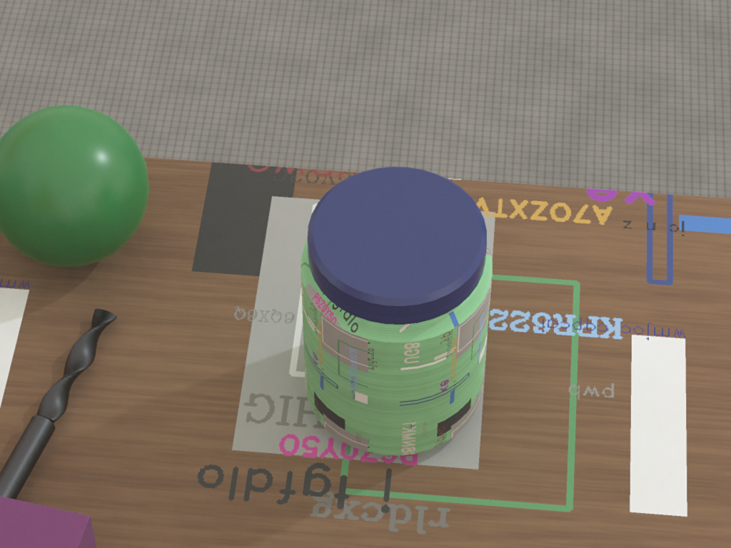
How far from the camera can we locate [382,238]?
0.710 m

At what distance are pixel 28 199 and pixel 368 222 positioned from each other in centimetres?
15.2

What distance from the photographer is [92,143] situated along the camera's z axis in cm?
78.8

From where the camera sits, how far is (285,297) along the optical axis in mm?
820

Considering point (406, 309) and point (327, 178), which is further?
point (327, 178)

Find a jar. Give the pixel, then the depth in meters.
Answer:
(395, 310), 0.696 meters

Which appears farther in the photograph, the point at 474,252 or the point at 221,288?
the point at 221,288

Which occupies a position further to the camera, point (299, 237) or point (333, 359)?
point (299, 237)

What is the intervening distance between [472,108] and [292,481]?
1.430 m

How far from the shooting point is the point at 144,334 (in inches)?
31.83

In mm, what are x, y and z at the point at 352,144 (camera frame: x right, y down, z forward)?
(-14, -140, 2130)

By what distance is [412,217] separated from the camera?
71.6 centimetres

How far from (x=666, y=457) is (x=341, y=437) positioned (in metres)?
0.128

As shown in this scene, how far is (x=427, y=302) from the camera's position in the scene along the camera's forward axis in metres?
0.695

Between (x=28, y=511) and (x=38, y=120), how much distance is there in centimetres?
17.9

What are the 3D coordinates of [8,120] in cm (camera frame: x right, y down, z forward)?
(-38.9, -16.7, 215.1)

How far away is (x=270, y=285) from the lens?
0.824 m

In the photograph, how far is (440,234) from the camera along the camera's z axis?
2.334ft
